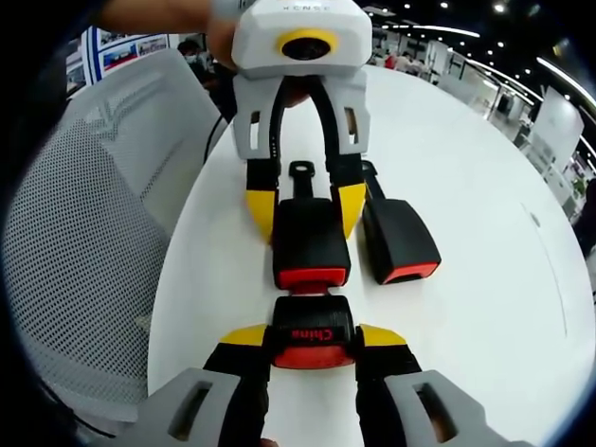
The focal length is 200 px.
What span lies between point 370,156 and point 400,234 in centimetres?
15.6

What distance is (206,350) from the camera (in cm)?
11.9

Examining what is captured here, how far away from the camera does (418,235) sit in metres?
0.144

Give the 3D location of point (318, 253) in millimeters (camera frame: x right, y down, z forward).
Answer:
(14, 20, 137)

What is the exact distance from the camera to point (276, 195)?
15.3 centimetres

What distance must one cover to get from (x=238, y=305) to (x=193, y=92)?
0.337m

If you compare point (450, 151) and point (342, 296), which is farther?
point (450, 151)

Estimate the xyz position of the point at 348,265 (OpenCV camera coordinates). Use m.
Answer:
(0.034, 0.029, 0.132)

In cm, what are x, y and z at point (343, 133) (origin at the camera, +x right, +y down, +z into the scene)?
(3.3, -6.7, 13.6)

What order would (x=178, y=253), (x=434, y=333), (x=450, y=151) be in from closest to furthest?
(x=434, y=333)
(x=178, y=253)
(x=450, y=151)

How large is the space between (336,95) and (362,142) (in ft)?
0.136

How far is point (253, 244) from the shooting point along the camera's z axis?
176mm

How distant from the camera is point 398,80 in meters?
0.728

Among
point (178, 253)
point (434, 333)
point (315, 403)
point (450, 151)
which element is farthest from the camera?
point (450, 151)

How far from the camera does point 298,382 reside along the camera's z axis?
0.108 metres

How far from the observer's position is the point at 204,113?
287 mm

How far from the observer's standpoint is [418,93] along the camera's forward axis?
611 millimetres

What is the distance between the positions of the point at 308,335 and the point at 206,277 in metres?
0.103

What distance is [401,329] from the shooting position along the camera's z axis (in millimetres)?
128

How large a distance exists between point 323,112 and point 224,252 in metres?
0.145

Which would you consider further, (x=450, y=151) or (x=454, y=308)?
(x=450, y=151)

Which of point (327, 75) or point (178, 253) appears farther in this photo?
point (178, 253)

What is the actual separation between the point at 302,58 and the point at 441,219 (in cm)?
21.7
